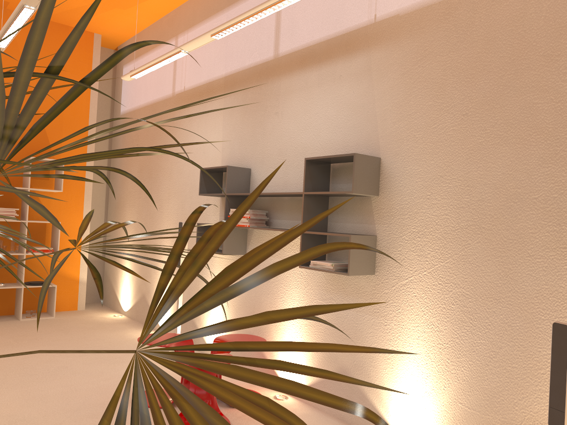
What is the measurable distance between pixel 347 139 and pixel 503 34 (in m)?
1.22

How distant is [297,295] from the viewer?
12.8ft

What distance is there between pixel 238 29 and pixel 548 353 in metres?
2.93

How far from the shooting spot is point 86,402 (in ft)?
11.6

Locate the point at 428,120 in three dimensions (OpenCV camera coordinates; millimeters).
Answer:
(893, -565, 3030)

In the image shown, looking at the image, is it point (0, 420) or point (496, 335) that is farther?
point (0, 420)

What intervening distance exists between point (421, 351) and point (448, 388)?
254mm

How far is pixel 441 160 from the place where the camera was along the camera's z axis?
9.65 feet

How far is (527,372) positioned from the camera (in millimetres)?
2491

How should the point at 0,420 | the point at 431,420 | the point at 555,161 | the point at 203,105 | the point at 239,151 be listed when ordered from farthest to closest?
the point at 203,105, the point at 239,151, the point at 0,420, the point at 431,420, the point at 555,161

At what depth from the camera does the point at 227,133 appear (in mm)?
4829

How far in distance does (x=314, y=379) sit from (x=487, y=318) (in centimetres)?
151

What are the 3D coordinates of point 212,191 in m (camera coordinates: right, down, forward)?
(-0.69, -0.20, 4.77)

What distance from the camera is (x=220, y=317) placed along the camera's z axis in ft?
15.6

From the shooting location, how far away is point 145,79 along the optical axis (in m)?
6.47

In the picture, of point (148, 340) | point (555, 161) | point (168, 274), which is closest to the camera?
point (148, 340)

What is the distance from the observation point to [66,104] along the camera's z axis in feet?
3.42

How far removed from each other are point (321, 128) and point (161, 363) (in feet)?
9.83

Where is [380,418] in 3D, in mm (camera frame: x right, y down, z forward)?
(194, 413, 986)

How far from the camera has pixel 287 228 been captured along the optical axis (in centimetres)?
403

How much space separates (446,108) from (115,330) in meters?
4.54

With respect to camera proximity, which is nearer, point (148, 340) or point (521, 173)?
point (148, 340)

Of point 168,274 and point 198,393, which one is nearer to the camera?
point 168,274
